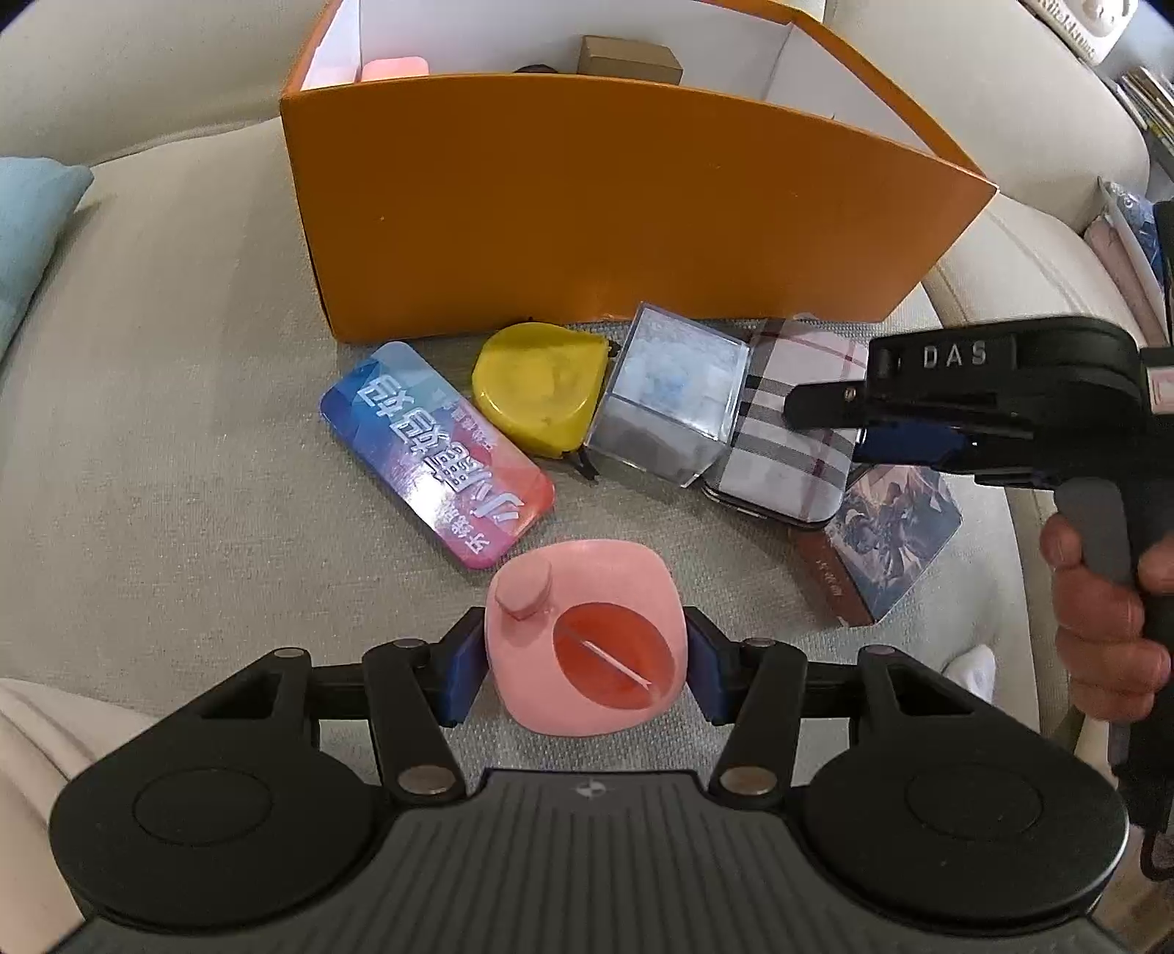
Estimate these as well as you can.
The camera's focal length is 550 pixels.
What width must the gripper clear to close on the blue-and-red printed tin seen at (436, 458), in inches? about 1.6 in
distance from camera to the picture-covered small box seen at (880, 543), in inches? about 7.6 in
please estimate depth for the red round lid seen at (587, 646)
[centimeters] about 12.2 cm
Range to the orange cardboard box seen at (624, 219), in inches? about 7.0 in
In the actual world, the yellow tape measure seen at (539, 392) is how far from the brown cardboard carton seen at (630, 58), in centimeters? about 22.8 cm
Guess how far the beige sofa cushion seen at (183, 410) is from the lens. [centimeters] about 19.1 cm
